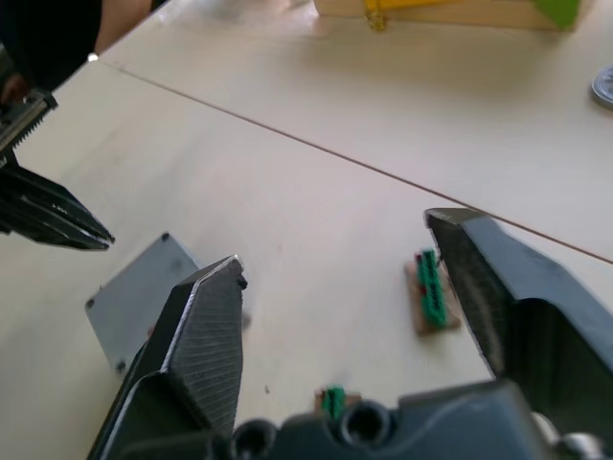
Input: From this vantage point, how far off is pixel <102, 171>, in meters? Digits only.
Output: 0.437
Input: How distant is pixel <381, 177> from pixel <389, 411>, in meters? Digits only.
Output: 0.246
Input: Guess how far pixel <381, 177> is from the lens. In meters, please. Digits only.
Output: 0.288
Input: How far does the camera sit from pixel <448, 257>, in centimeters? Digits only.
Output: 8.8
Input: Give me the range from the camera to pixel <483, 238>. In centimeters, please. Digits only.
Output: 7.4
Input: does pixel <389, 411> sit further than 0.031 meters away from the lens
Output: Yes.
